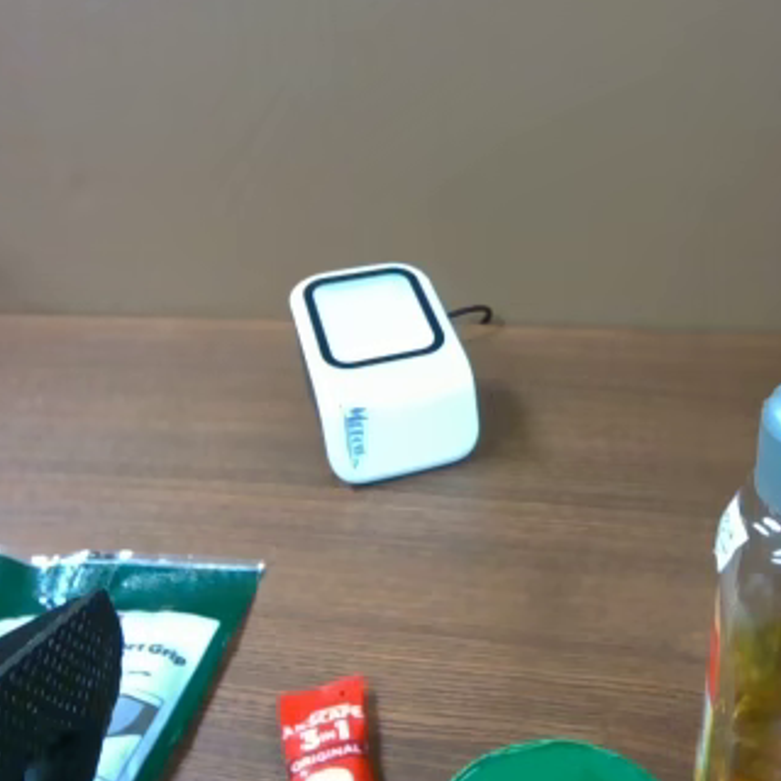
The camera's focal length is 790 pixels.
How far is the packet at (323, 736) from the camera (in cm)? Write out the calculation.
Actual size ≈ 3.0 cm
Edge pixels: (284, 741), (366, 731)
Size in the image = √((366 - 284)² + (741 - 731)²) = 83 px
Distance = focal length · actual size / size in the image = 790 · 3.0 / 83 = 28.6 cm
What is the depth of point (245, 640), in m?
0.343
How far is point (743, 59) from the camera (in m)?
0.535
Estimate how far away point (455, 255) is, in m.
0.627
